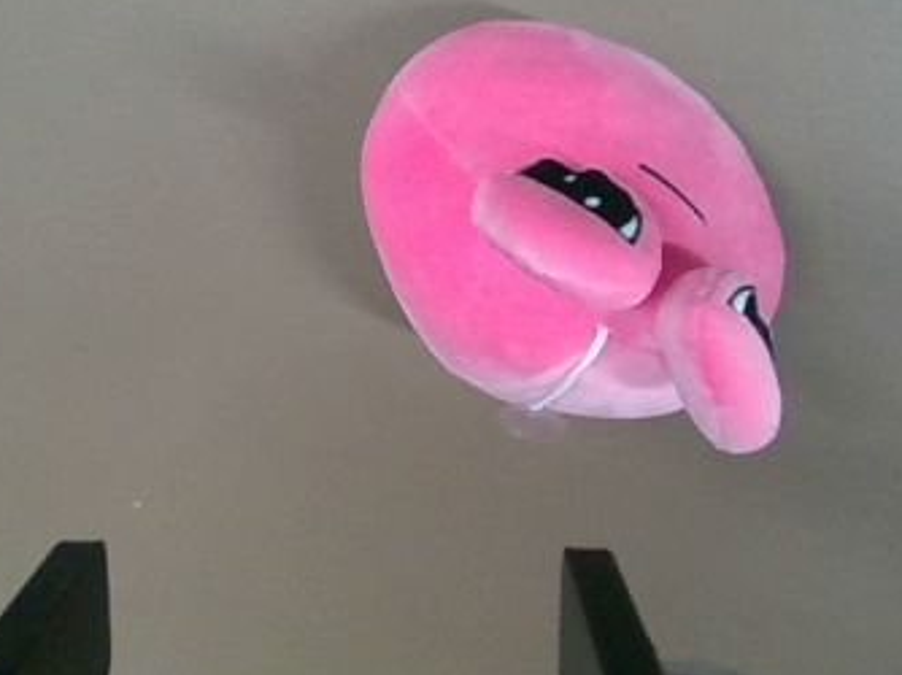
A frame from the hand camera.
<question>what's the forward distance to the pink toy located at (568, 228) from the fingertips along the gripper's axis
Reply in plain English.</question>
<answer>About 15.9 cm, forward only.</answer>
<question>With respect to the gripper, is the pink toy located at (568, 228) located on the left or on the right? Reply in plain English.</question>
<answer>Right for the pink toy located at (568, 228).</answer>
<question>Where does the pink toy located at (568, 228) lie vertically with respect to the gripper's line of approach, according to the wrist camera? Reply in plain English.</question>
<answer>5.2 cm up.</answer>
